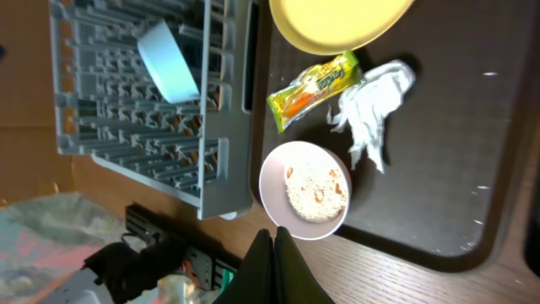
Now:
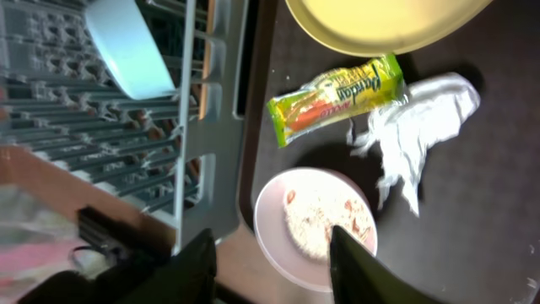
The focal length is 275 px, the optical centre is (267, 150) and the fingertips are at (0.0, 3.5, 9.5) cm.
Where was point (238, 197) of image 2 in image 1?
[249, 178]
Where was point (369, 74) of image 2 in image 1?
[336, 67]
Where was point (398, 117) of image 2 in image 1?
[355, 95]
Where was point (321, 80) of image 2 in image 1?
[303, 76]
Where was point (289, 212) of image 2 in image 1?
[289, 184]
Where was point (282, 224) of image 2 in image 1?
[284, 195]
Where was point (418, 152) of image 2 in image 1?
[375, 120]
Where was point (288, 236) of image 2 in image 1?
[288, 205]
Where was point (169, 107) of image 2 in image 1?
[195, 107]
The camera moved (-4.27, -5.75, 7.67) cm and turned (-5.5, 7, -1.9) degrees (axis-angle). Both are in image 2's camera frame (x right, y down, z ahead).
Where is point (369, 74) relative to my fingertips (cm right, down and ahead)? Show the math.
Same point in image 1: (336, 67)
Lens distortion: small
With the camera's turn undone = (336, 67) rotated by (5.5, -7, 1.9) degrees = (306, 41)
Disparity in x = 306 − 369 = -63 px
Pixels from centre = 306 − 267 = 39 px
Depth = (focal length × move right − pixels from centre × move ahead) ÷ disparity = (275 × (-4.27) − 39 × 7.67) ÷ (-63) = (-1174.25 − 299.13) ÷ (-63) = -1473.38 ÷ (-63) = 23.4 cm
Right of the camera = (x − centre x) × depth ÷ focal length = (369 − 267) × 23.4 ÷ 275 = 8.7 cm
Down from the camera = (y − centre y) × depth ÷ focal length = (74 − 150) × 23.4 ÷ 275 = -6.5 cm
From the fingertips = (right, down, depth) − fingertips = (8.7, -6.5, 23.4) − (0.0, 3.5, 9.5) = (8.7, -10.0, 13.9) cm
Would the fingertips close on that exact spot? no
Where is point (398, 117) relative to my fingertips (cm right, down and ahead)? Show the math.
Same point in image 1: (355, 95)
Lens distortion: small
With the camera's turn undone = (355, 95) rotated by (5.5, -7, 1.9) degrees = (323, 72)
Disparity in x = 323 − 398 = -75 px
Pixels from centre = 323 − 267 = 56 px
Depth = (focal length × move right − pixels from centre × move ahead) ÷ disparity = (275 × (-4.27) − 56 × 7.67) ÷ (-75) = (-1174.25 − 429.52) ÷ (-75) = -1603.77 ÷ (-75) = 21.4 cm
Right of the camera = (x − centre x) × depth ÷ focal length = (398 − 267) × 21.4 ÷ 275 = 10.2 cm
Down from the camera = (y − centre y) × depth ÷ focal length = (117 − 150) × 21.4 ÷ 275 = -2.6 cm
From the fingertips = (right, down, depth) − fingertips = (10.2, -2.6, 21.4) − (0.0, 3.5, 9.5) = (10.2, -6.1, 11.9) cm
Would the fingertips close on that exact spot? no
